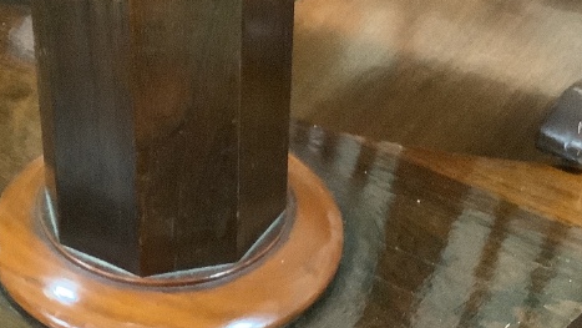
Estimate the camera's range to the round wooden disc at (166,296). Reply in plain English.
Measured from the camera, the round wooden disc at (166,296) is 74.9 centimetres away.
